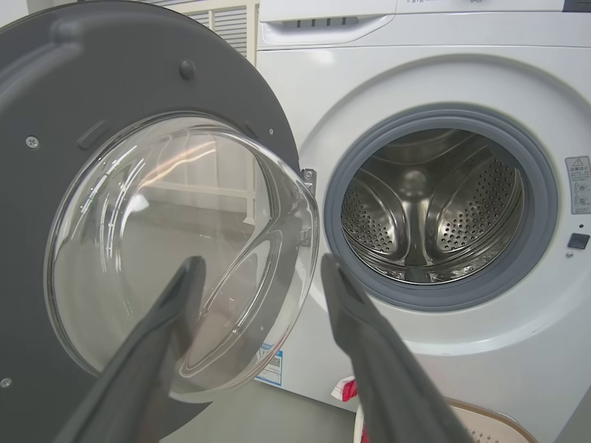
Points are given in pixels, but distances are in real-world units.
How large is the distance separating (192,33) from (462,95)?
1.187ft

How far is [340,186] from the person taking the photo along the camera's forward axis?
0.51m

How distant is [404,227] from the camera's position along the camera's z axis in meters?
0.86

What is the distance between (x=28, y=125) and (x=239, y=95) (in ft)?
0.66

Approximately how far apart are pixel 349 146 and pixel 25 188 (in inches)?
16.58

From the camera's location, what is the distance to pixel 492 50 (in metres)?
0.39

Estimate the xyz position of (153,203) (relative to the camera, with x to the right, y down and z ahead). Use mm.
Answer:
(-112, -14, 229)

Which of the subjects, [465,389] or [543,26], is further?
[465,389]

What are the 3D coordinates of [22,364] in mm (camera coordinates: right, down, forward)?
(-186, 99, 182)

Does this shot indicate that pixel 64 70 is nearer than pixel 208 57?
Yes

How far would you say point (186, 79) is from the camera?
25.1cm

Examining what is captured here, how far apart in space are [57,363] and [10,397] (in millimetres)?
33

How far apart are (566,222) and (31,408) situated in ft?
2.10

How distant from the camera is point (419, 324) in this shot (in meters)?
0.56

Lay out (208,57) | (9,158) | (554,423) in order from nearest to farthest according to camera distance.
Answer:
(9,158)
(208,57)
(554,423)

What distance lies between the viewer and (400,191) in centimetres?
82.2

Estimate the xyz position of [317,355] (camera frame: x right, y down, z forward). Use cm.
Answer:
(4.4, 27.2, 62.1)

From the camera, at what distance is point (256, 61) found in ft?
1.54

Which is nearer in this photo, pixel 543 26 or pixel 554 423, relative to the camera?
pixel 543 26

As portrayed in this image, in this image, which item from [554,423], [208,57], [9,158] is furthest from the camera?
[554,423]

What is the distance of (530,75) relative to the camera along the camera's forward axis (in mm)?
394

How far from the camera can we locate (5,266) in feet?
0.53

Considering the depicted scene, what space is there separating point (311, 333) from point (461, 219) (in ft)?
1.50
